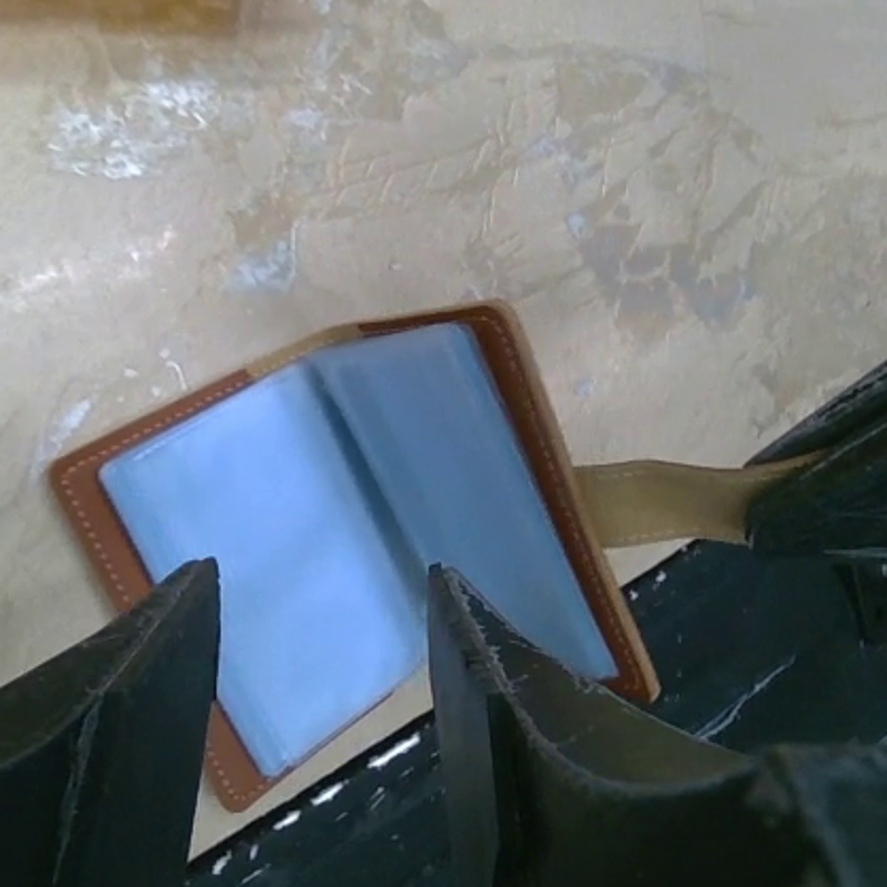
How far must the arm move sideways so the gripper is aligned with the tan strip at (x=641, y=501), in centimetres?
Right 6.6 centimetres.

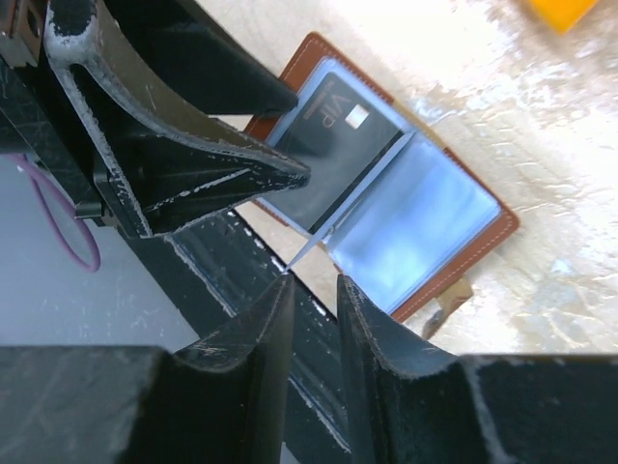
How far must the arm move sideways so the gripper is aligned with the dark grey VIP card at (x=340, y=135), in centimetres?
Right 1.5 centimetres.

